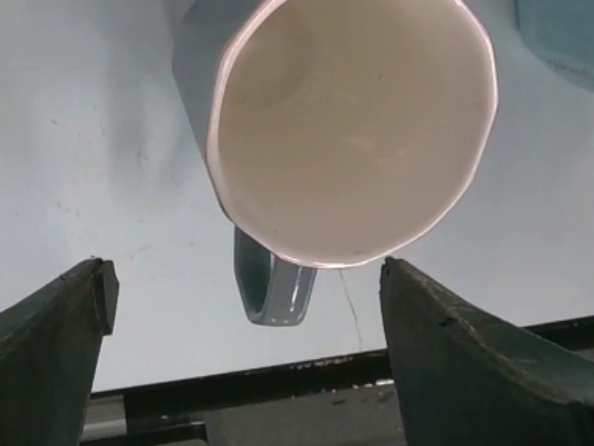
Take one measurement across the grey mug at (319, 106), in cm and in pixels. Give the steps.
True span ~ 8.3 cm
Endpoints: (201, 150), (490, 43)
Span in the image = sqrt((490 - 201)**2 + (150 - 43)**2) = 308 px
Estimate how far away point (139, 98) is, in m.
0.26
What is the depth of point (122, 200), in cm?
27.3
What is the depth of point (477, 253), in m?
0.34
